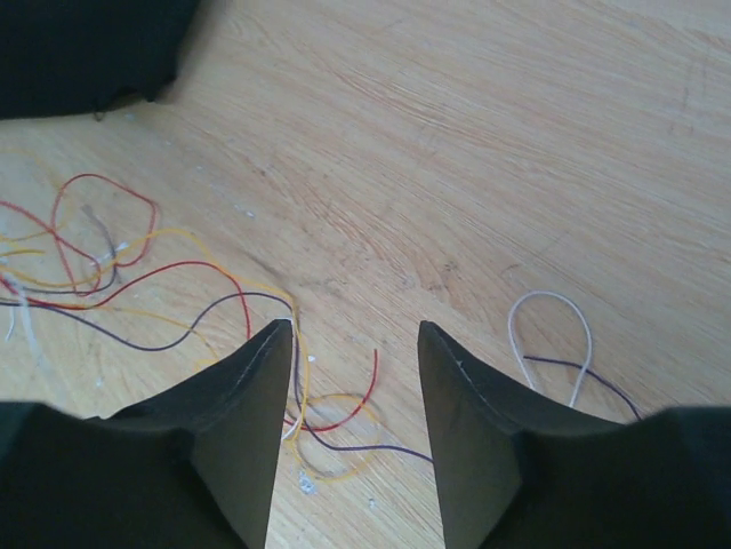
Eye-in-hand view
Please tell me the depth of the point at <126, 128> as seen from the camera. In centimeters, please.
Approx. 46 cm
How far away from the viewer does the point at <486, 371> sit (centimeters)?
Approx. 10 cm
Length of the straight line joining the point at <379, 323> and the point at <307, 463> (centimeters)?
Approx. 11 cm
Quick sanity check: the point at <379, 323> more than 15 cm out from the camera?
Yes
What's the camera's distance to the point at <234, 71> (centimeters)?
Approx. 45 cm
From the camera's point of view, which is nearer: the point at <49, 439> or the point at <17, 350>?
The point at <49, 439>
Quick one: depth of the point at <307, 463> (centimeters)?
Approx. 31 cm
